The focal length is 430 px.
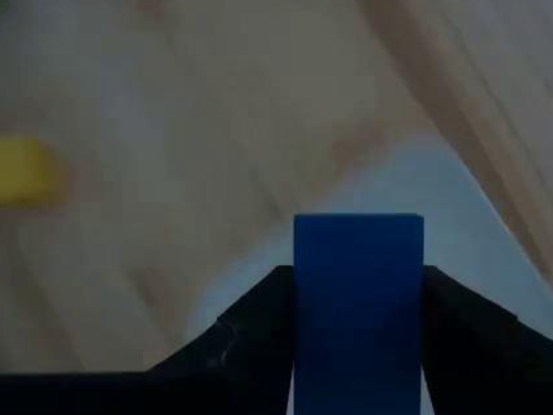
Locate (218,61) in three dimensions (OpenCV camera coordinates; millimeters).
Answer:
(-34, -88, 261)

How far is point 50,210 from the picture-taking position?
0.822 feet

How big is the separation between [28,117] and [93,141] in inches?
1.51

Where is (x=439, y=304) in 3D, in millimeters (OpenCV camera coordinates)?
(32, 19, 82)

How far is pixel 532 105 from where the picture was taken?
268mm

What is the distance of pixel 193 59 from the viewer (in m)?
0.26

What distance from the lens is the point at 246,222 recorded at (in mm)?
254

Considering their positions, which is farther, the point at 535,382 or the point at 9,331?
the point at 9,331

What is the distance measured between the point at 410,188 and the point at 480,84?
85 millimetres

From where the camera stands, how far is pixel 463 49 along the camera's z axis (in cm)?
26.9

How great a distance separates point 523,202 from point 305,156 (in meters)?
0.14

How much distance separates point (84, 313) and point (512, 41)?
0.32 metres

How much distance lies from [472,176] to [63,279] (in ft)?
0.82

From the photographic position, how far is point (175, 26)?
26.2cm

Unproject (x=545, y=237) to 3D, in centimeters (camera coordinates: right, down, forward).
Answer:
(17.5, 1.9, 26.1)

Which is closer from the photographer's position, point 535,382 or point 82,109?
point 535,382

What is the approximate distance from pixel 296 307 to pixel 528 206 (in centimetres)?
23.5

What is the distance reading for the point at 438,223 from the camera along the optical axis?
0.26 meters

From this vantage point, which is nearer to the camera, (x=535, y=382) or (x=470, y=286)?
(x=535, y=382)

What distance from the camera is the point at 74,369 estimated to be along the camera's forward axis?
244 millimetres

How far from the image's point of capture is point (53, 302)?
0.25 meters
